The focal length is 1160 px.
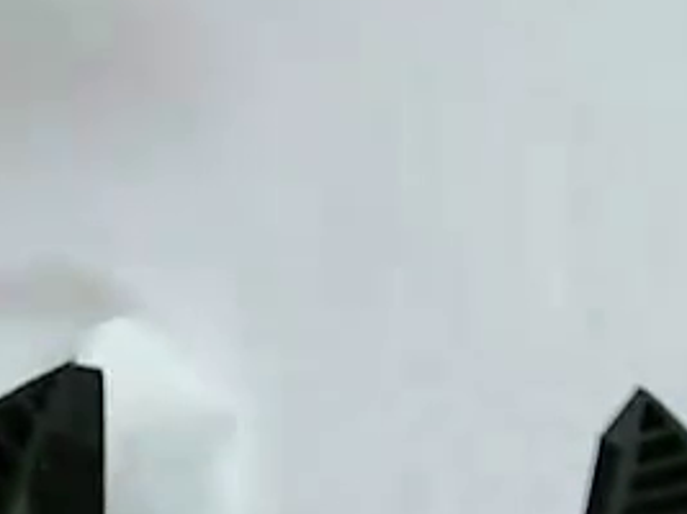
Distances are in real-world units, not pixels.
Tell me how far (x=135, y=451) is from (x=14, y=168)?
0.182ft

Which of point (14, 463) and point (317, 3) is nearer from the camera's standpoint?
point (14, 463)

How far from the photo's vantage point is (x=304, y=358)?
0.205 m

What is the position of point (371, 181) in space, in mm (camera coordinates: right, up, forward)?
(5, 13, 200)

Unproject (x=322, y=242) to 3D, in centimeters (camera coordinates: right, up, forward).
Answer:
(-0.4, 0.2, 20.2)

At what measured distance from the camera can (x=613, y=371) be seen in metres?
0.205

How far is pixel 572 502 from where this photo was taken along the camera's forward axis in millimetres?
209

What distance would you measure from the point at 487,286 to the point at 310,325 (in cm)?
3.1

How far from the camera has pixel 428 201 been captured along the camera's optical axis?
0.201 meters

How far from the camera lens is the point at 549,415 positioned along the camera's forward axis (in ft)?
0.677

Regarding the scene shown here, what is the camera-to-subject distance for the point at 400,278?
20.3cm

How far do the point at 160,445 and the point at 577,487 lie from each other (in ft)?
0.236

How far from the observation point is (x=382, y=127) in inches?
7.83

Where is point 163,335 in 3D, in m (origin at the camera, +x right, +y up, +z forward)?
(-0.032, -0.014, 0.204)

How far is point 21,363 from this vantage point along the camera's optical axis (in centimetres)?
19.7

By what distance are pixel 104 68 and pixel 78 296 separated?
0.134 ft

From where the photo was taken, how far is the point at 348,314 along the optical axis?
0.668 ft

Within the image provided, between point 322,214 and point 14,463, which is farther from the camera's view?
point 322,214
